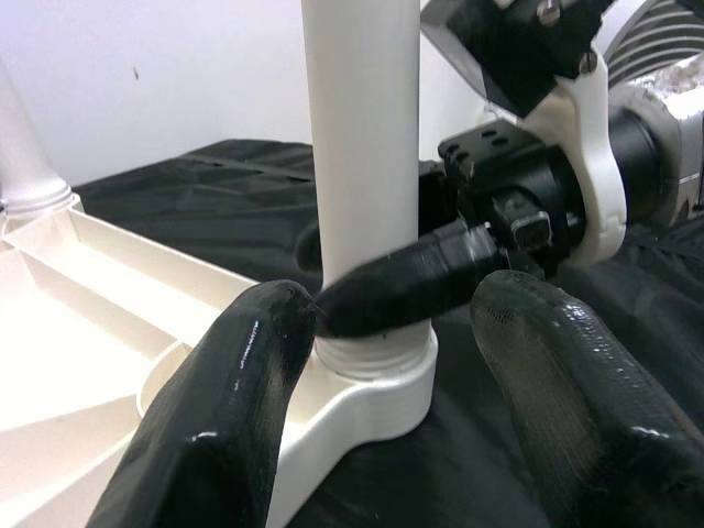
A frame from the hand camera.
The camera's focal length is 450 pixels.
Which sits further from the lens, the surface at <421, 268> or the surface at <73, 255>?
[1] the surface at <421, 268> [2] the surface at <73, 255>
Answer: 2
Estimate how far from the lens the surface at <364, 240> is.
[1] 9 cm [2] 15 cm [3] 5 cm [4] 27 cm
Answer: 2
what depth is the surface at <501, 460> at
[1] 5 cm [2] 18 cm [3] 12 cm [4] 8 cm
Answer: 2
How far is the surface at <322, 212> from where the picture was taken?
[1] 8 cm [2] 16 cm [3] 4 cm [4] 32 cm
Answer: 2
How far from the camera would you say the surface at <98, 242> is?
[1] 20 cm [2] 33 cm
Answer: 2
